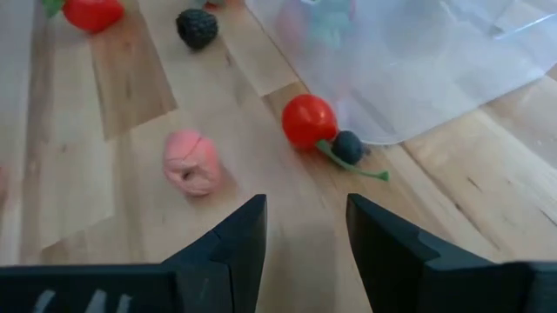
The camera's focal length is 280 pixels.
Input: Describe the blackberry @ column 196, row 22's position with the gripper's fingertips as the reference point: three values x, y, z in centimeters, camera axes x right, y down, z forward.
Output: -6.5, -10.5, 6.8
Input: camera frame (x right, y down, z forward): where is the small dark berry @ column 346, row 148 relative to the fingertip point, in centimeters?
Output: 1.8, -2.3, 1.6
